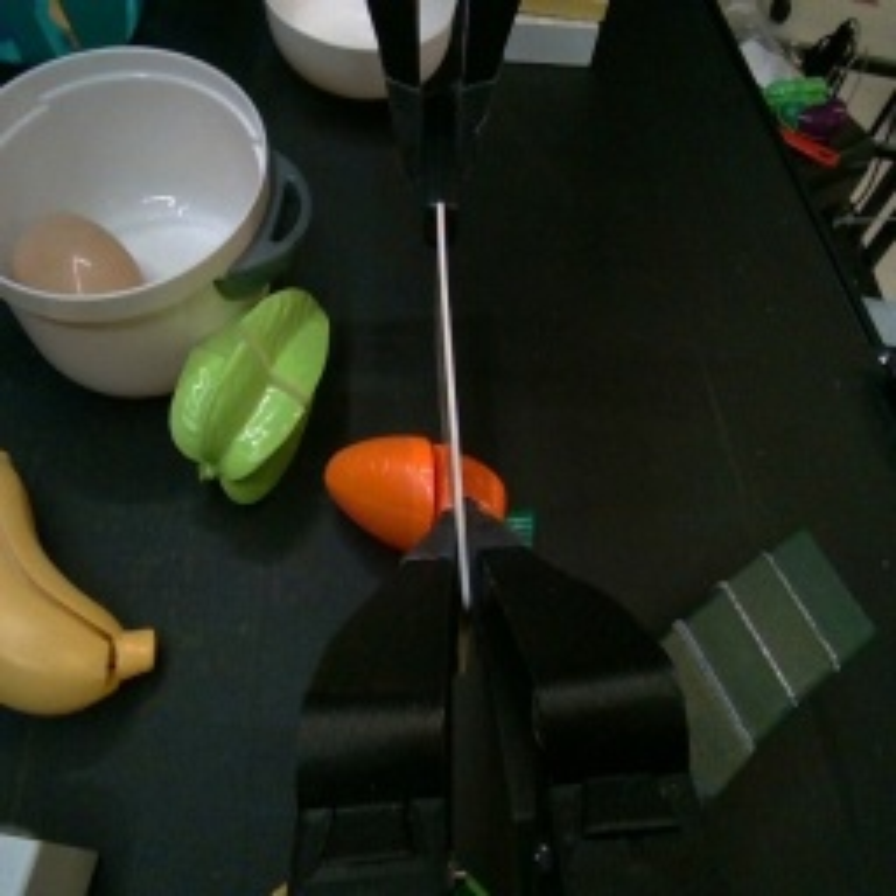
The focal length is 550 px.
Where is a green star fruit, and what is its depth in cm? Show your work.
Location: (239, 386)
Endpoints: (186, 363), (309, 412)
Size in pixels = sqrt((309 - 186)^2 + (412 - 363)^2) = 132 px
Real size: about 4.8 cm
Distance = focal length * real size / size in pixels = 550 * 4.8 / 132 = 20.0 cm
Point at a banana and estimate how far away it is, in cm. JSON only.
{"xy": [54, 631], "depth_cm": 17.4}
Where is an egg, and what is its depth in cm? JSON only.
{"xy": [85, 257], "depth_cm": 21.8}
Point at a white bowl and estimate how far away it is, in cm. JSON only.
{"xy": [334, 57], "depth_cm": 32.1}
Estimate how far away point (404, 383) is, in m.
0.26
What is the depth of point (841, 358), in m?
0.31
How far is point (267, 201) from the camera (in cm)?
22.6
